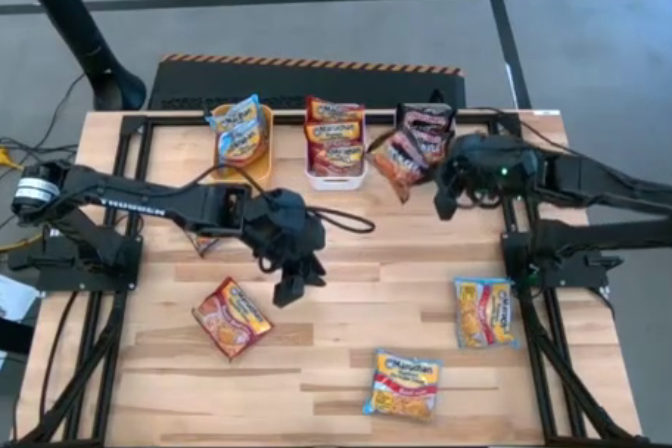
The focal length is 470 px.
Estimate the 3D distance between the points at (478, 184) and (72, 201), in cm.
62.8
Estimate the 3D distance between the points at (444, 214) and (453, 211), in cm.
1.6
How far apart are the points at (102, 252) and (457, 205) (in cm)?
65.7
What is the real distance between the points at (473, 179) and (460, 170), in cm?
3.6
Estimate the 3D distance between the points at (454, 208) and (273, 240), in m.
0.311
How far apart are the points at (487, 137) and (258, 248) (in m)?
0.455
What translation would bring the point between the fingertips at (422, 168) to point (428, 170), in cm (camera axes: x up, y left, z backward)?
-0.4, -0.5, 2.4
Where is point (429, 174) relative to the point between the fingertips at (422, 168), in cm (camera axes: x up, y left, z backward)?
-1.2, -0.8, 2.5
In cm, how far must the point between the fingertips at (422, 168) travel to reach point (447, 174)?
7.4
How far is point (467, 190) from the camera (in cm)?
82.1
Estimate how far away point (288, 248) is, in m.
0.751
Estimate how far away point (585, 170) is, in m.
0.710
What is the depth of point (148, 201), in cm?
66.7
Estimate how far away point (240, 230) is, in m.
0.690
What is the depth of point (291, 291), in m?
0.719
